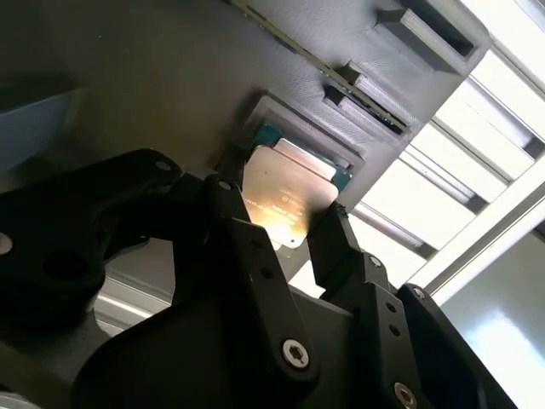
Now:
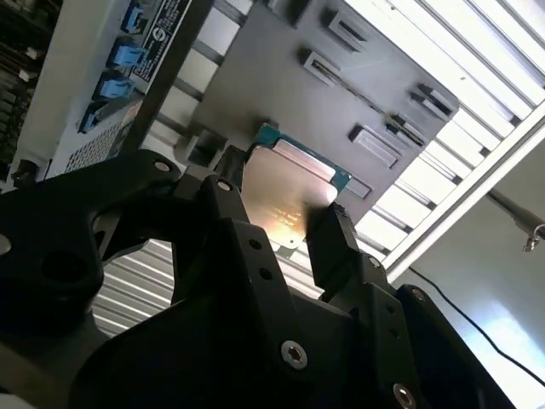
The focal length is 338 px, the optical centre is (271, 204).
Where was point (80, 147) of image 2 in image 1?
out of view
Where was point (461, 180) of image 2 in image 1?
[485, 204]
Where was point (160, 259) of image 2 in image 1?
out of view
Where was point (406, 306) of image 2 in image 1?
on the gripper
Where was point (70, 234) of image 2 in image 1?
on the gripper
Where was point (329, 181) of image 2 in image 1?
moved
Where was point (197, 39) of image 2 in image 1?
out of view
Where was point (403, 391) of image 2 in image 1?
on the gripper
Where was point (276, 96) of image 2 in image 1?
[62, 20]
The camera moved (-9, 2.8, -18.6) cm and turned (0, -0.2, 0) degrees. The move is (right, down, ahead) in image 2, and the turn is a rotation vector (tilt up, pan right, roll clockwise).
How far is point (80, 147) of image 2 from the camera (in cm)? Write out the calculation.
Match in image 1: out of view, so can't triangulate
Depth ≈ 21.0 cm
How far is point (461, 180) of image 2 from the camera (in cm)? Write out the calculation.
Match in image 1: (485, 204)
Lens distortion: small
Without the rotation = (485, 204) rotated by (0, 0.2, 0) degrees = (487, 204)
Shift in x = 487 − 461 = 26 px
Pixels from centre = 487 − 271 = 216 px
Depth = (focal length × move right − pixels from centre × move ahead) ÷ shift = (338 × (-9) − 216 × (-18.6)) ÷ 26 = (-3042 − (-4017.6)) ÷ 26 = 975.6 ÷ 26 = 37.5 cm
